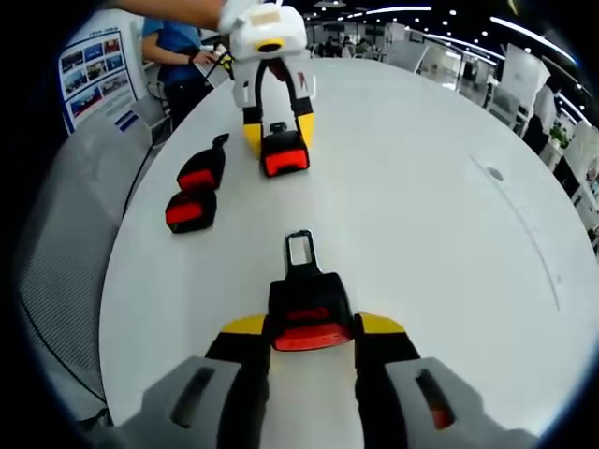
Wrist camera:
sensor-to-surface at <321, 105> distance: 0.35 m.
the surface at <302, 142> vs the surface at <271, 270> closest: The surface at <271, 270>.
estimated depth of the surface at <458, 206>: 0.18 m.
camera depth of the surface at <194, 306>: 0.14 m.
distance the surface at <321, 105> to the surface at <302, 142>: 0.22 m.
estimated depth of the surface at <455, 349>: 0.10 m.
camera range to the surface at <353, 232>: 0.17 m.
